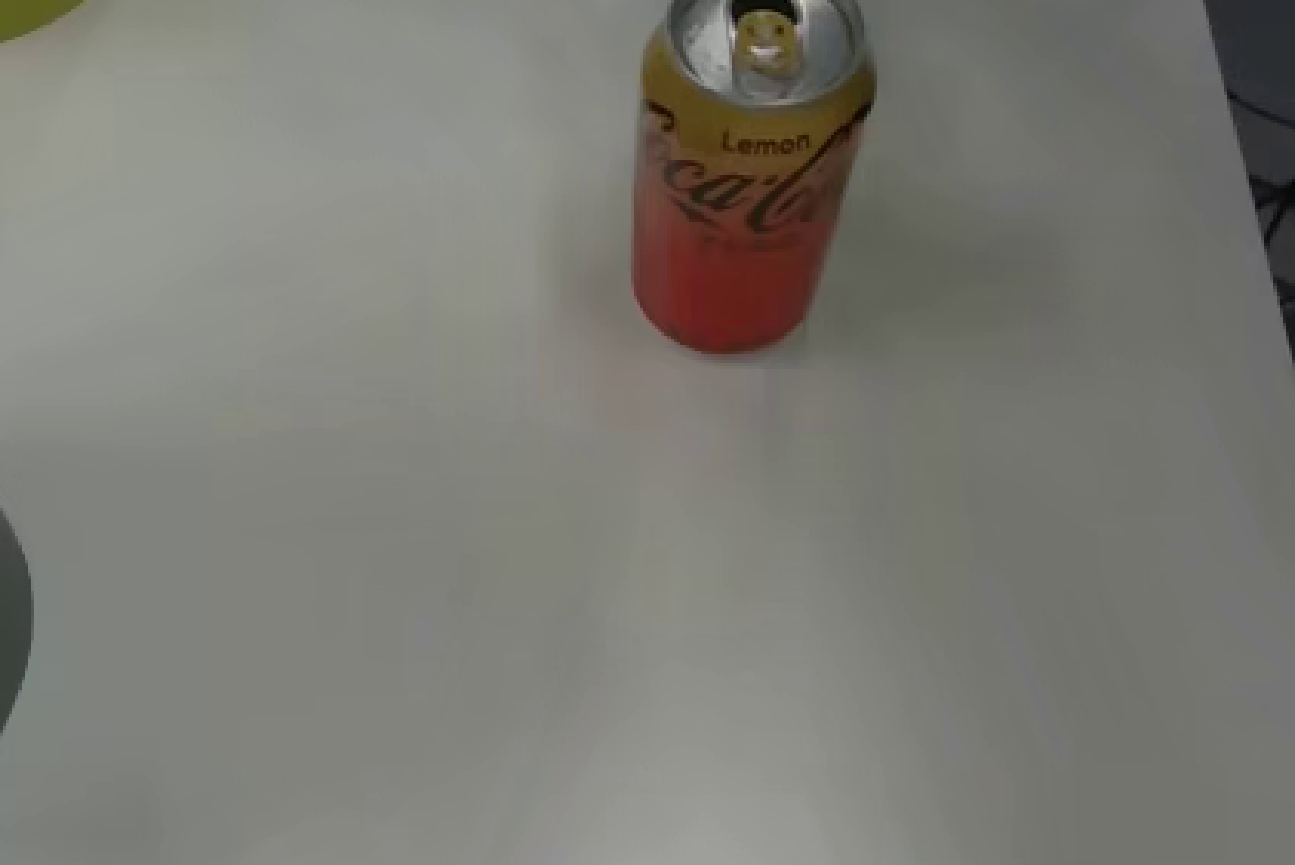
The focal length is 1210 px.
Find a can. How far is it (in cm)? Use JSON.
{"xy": [755, 106], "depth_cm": 30.2}
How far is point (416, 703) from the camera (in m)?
0.383
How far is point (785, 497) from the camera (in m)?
0.400
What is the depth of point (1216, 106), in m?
0.444
